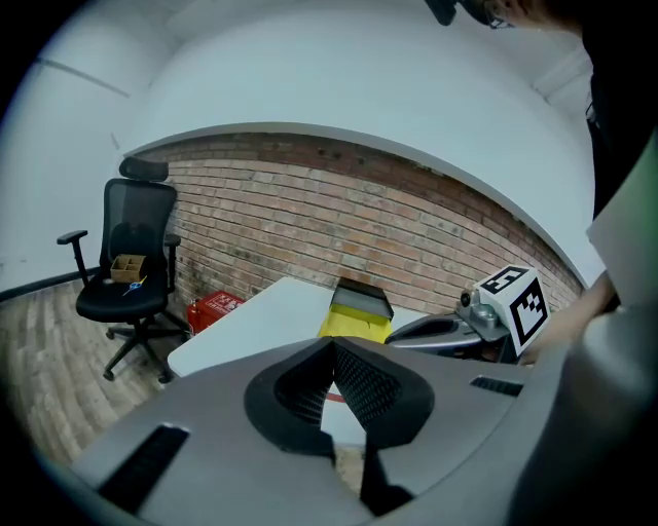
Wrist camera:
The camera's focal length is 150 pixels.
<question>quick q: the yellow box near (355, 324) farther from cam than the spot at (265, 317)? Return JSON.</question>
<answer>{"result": true}</answer>
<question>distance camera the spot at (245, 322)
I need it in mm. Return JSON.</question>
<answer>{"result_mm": 346}</answer>
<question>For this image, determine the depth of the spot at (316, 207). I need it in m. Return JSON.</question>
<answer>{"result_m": 0.695}</answer>
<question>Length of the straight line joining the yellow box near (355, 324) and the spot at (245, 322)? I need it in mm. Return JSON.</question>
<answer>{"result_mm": 322}</answer>
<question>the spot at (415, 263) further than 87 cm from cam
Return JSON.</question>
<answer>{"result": false}</answer>
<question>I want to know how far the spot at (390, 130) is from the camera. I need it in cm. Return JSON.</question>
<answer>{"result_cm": 48.1}</answer>
